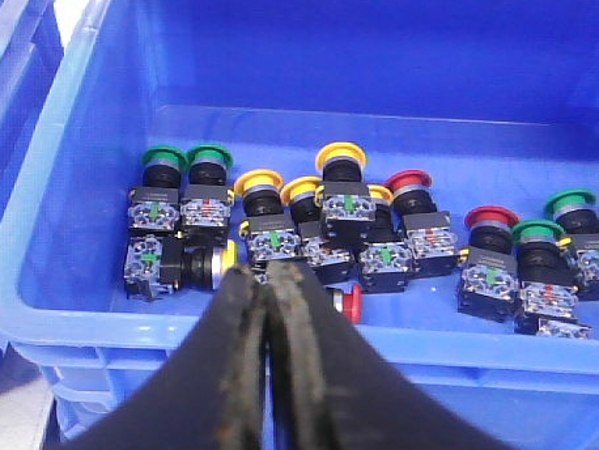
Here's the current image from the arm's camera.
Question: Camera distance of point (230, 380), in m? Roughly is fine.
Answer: About 0.08 metres

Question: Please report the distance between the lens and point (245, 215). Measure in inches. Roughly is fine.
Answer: About 19 inches

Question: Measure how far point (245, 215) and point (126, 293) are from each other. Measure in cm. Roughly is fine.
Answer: About 11 centimetres

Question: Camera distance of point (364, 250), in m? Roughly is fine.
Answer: About 0.45 metres

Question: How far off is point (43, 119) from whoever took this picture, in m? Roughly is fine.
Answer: About 0.32 metres

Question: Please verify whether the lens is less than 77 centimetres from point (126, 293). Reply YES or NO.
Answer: YES

